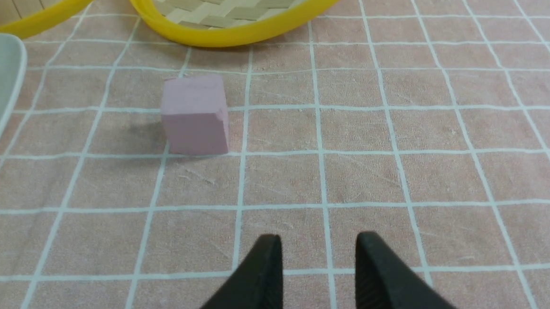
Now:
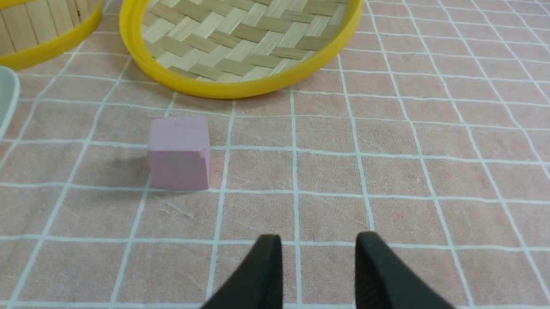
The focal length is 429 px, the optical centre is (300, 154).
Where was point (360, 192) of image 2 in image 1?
[389, 148]
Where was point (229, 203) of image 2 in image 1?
[251, 166]
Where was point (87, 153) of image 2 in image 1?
[101, 120]
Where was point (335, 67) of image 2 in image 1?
[357, 14]
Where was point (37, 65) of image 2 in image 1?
[45, 31]
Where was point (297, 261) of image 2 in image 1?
[326, 225]
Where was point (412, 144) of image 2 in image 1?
[445, 94]
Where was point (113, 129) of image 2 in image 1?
[126, 94]
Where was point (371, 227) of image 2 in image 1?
[403, 186]
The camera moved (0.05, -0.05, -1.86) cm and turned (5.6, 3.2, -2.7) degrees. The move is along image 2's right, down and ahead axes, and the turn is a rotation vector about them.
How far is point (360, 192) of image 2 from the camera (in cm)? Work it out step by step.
Same point in image 1: (389, 148)
Lens distortion: small
Without the rotation = (389, 148) rotated by (-5.6, -3.2, 2.7) degrees = (364, 193)
Disparity in x = 364 − 360 = 4 px, too small to triangulate
Depth ≈ 29.1 cm
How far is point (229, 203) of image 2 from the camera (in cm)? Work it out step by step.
Same point in image 1: (251, 166)
Lens distortion: small
Without the rotation = (251, 166) rotated by (-5.6, -3.2, 2.7) degrees = (225, 206)
Disparity in x = 225 − 229 = -4 px, too small to triangulate
Depth ≈ 27.4 cm
